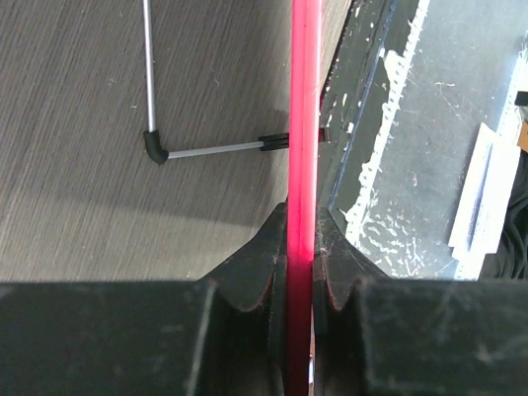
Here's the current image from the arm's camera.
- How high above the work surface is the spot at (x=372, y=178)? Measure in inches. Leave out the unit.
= 0.0
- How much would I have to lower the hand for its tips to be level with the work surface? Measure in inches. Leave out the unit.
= 7.7
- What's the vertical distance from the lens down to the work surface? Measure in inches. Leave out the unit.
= 11.6
